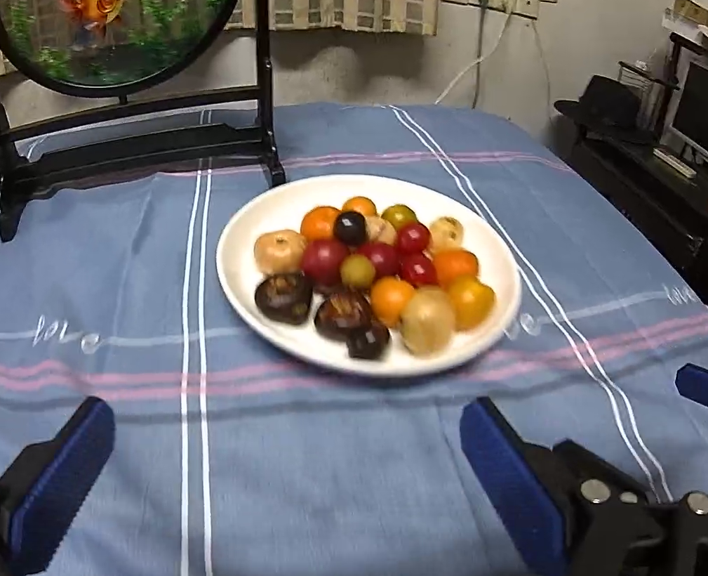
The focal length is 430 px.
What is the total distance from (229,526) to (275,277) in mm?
183

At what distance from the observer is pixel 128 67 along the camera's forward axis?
39.0 cm

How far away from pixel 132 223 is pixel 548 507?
0.440 metres

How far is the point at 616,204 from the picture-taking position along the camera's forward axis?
3.398ft

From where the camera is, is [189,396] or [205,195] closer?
[189,396]

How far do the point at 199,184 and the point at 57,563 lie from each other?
430mm

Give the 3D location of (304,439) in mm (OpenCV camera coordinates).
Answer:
(-29, 95, 258)

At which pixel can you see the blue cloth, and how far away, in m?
(146, 506), 0.204 m

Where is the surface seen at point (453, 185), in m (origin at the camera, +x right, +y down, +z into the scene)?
(0.121, -0.121, 0.497)

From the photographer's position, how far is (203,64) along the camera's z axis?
0.960 meters

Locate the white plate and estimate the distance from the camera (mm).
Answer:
(237, 281), 328 mm

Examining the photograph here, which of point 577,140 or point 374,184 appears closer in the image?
point 374,184

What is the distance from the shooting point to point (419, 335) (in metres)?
0.288

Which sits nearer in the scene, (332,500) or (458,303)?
(332,500)

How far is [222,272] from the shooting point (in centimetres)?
31.7

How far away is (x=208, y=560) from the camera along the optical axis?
190 mm

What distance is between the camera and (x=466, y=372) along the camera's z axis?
0.306 m

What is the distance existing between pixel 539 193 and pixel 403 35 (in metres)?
0.780

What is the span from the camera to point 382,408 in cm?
28.1
